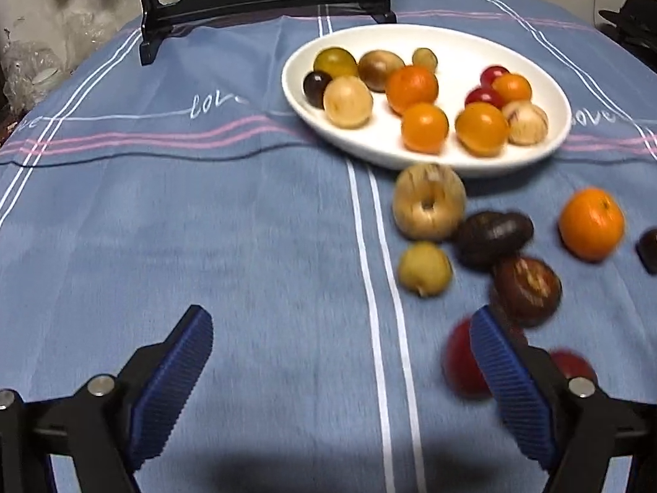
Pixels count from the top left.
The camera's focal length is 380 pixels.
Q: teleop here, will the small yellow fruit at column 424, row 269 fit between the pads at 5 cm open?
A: yes
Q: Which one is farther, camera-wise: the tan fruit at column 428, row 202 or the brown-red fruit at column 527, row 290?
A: the tan fruit
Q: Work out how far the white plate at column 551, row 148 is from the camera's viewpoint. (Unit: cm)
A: approx. 23.7 cm
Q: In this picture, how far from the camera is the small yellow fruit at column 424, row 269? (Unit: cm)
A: approx. 18.8 cm
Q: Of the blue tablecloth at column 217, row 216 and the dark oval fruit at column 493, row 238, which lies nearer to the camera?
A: the dark oval fruit
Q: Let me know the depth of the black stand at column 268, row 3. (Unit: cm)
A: approx. 49.4 cm
